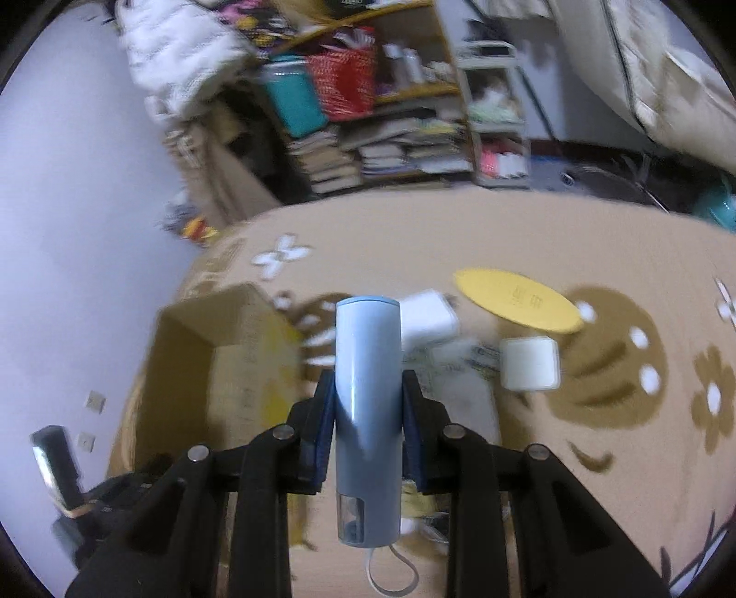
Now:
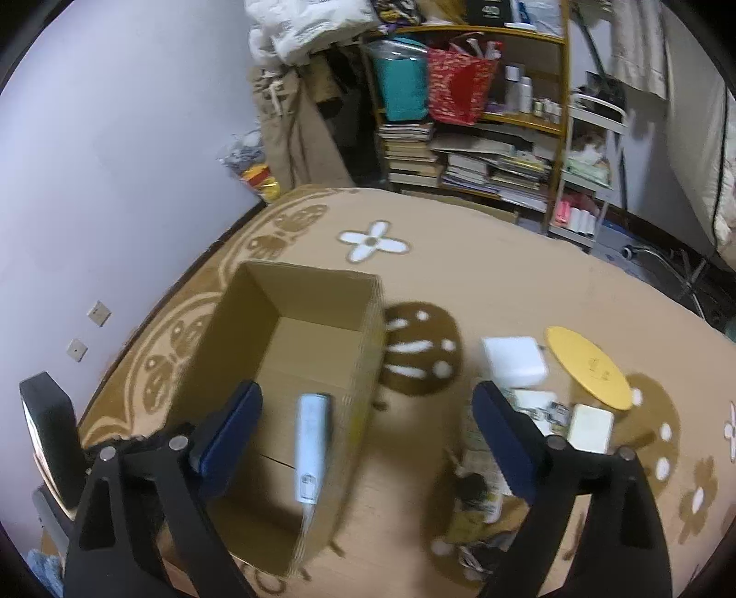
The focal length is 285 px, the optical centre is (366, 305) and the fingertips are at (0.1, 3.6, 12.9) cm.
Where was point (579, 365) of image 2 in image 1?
[501, 300]
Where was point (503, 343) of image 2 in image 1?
[405, 306]
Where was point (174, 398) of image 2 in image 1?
[136, 438]
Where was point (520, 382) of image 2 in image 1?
[432, 339]
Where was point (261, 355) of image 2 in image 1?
[206, 385]
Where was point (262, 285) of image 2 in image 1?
[188, 325]
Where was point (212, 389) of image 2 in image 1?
[167, 424]
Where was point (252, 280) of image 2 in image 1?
[178, 324]
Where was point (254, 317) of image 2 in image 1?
[190, 354]
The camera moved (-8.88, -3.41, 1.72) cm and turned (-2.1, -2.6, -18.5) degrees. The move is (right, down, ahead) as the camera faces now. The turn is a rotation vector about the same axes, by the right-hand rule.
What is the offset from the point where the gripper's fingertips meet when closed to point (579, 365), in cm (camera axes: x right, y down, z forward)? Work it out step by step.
Same point in image 1: (501, 300)
Lens distortion: too large to triangulate
Depth: about 24.1 cm
Right of the camera: about 23.3 cm
Down from the camera: about 6.6 cm
Offset = (right, down, depth) - fingertips = (23.3, 6.6, 24.1) - (0.1, 3.6, 12.9) = (23.2, 3.0, 11.2) cm
Would closing now pinch that exact spot? no
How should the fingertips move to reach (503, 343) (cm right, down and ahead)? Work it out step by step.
Same point in image 1: (405, 306)
Lens distortion: too large to triangulate
Depth: about 25.8 cm
Right of the camera: about 13.7 cm
Down from the camera: about 3.8 cm
Offset = (right, down, depth) - fingertips = (13.7, 3.8, 25.8) - (0.1, 3.6, 12.9) = (13.6, 0.2, 12.9) cm
Would closing now pinch that exact spot? no
